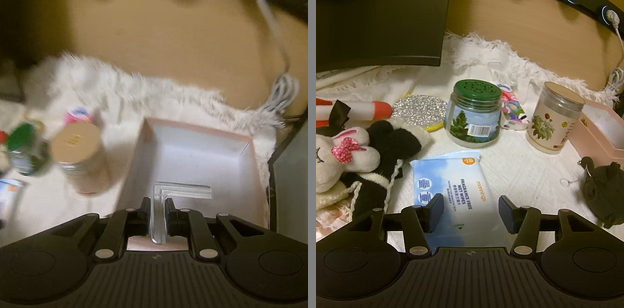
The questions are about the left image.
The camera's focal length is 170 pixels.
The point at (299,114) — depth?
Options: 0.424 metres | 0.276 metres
0.276 metres
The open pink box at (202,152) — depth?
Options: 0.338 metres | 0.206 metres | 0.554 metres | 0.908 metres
0.338 metres
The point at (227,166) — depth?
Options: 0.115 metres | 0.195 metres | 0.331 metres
0.331 metres
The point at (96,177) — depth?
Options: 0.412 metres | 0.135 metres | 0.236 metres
0.236 metres
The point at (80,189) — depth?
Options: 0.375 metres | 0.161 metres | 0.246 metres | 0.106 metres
0.246 metres
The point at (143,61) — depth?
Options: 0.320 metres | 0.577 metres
0.320 metres
